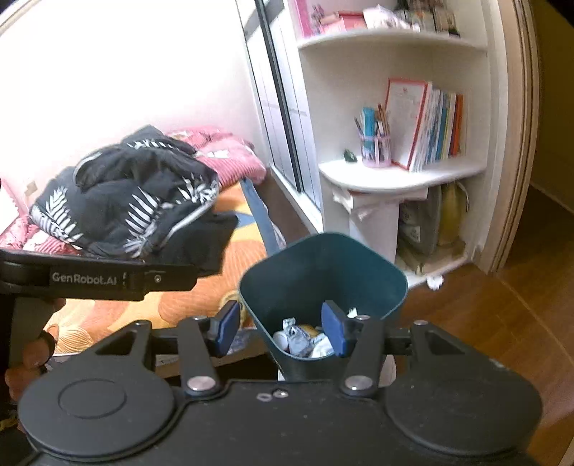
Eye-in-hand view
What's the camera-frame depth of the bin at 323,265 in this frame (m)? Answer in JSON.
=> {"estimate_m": 0.523}
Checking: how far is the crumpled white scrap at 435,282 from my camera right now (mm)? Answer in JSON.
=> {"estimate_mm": 864}
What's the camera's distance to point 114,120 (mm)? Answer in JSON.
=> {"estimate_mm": 1429}
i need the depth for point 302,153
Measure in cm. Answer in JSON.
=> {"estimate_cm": 120.1}
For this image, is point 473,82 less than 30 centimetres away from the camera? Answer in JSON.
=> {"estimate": false}
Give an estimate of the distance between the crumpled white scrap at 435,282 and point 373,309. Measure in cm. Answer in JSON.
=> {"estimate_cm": 54.2}
